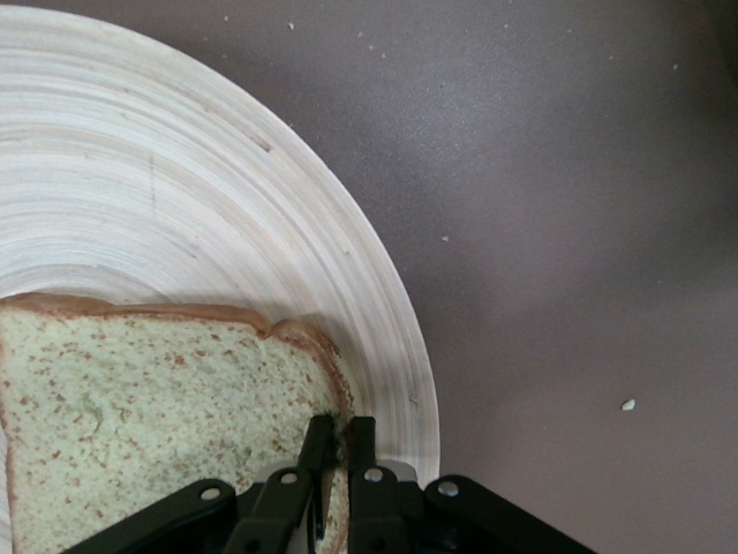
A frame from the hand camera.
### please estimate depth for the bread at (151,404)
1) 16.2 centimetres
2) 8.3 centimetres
1) 16.2 centimetres

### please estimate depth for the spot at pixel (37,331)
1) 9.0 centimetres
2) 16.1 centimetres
2) 16.1 centimetres

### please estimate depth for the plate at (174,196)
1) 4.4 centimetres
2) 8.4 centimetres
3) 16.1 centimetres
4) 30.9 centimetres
3) 16.1 centimetres

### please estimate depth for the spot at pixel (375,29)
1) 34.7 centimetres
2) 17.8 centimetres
2) 17.8 centimetres

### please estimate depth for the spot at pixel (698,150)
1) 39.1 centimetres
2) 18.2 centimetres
2) 18.2 centimetres

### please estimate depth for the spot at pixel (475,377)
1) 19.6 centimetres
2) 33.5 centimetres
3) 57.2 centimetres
1) 19.6 centimetres

